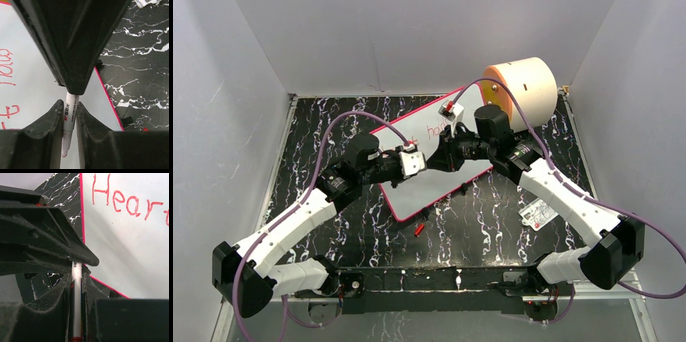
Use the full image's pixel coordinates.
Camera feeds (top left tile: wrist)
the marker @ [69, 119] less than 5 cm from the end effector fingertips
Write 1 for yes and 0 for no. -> 1
